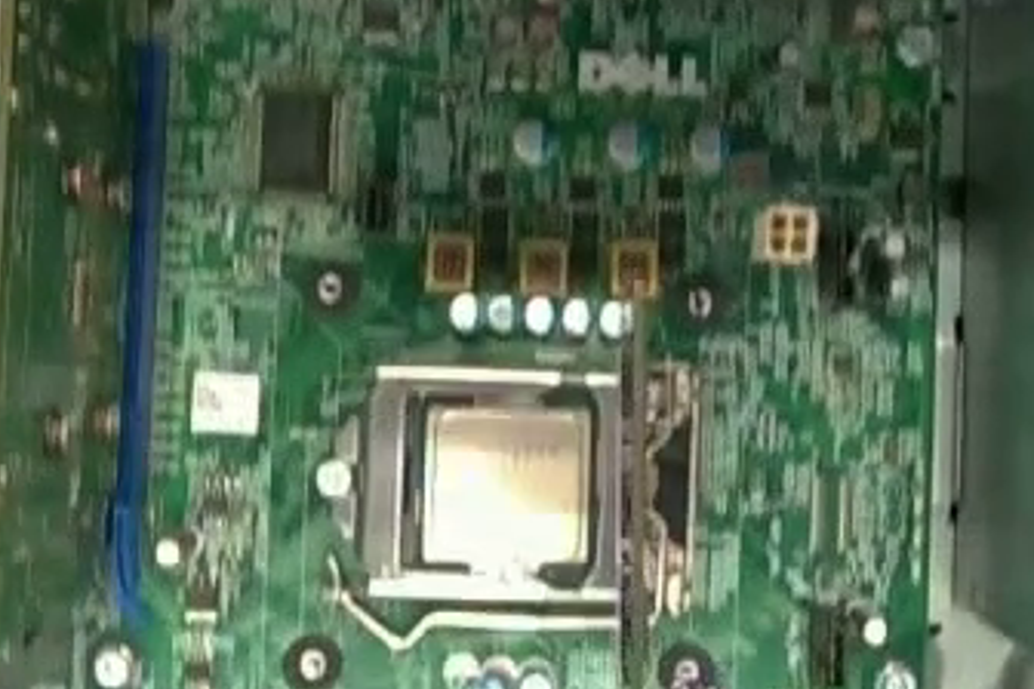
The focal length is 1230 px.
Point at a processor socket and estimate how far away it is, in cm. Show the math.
Location: (493, 465)
Endpoints: (361, 485), (620, 485)
Apparent size = 620 − 361 = 259 px
Actual size ≈ 5.1 cm
Distance = focal length × actual size ÷ apparent size = 1230 × 5.1 ÷ 259 = 24.2 cm
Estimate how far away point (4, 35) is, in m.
0.173
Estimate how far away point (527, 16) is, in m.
0.250
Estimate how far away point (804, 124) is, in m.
0.253
